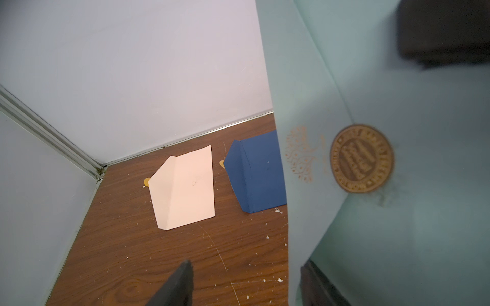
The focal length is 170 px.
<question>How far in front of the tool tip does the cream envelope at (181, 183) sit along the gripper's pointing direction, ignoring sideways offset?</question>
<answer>~31 centimetres</answer>
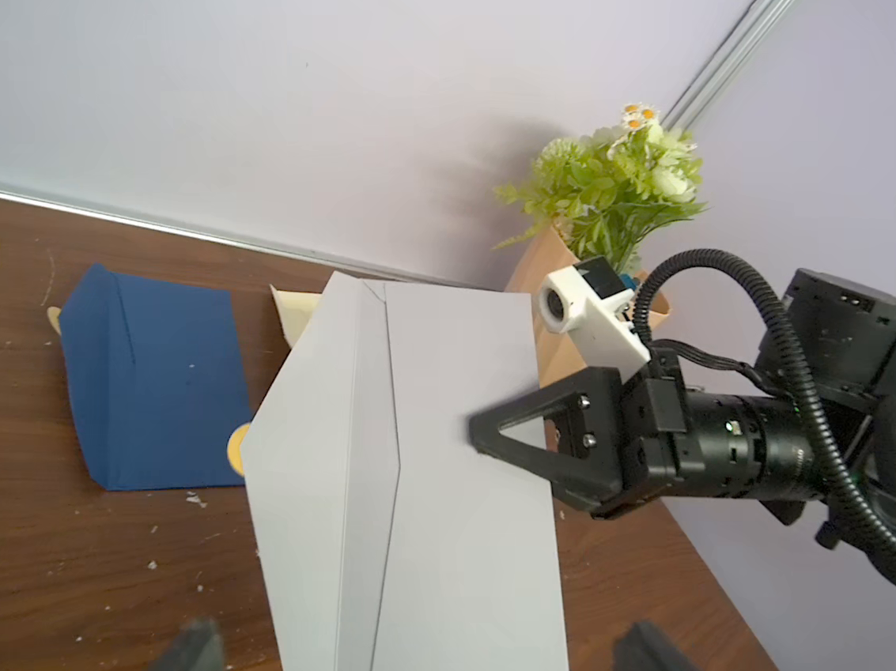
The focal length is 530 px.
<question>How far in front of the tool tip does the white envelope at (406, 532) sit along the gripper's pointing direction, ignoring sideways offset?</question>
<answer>~13 centimetres</answer>
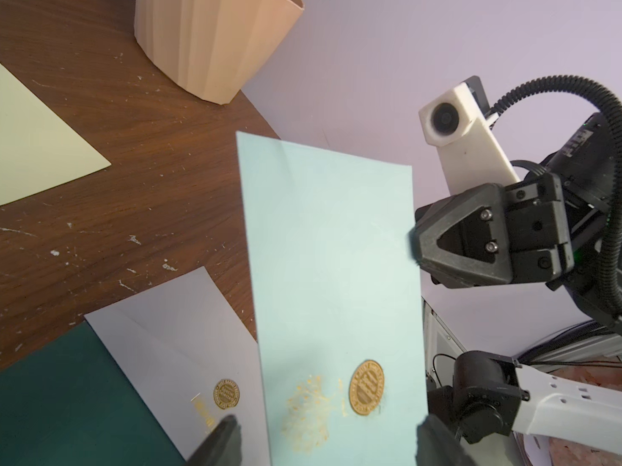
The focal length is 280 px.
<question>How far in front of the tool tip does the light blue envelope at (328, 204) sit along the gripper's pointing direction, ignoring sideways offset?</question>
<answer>~7 centimetres</answer>
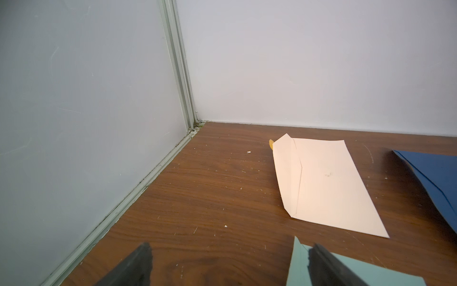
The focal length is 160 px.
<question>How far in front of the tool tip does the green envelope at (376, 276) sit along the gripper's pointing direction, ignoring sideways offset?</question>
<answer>~3 centimetres</answer>
